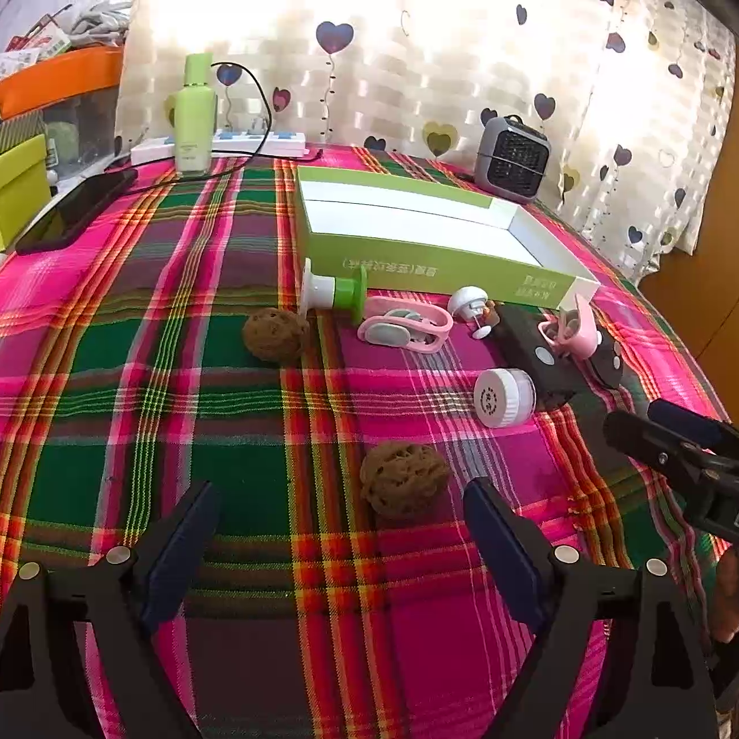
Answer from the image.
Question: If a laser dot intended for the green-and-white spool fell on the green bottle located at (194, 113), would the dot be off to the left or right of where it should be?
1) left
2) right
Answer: 1

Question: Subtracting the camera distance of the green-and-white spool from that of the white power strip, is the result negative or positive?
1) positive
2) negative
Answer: 1

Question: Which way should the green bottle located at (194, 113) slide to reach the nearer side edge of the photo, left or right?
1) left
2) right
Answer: 1

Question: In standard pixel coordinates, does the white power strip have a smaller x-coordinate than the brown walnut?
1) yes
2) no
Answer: 1

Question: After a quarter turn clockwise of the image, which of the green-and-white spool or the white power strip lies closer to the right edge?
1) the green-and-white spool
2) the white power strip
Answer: 2

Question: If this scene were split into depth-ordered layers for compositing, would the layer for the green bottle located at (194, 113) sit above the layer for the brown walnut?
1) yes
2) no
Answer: 2

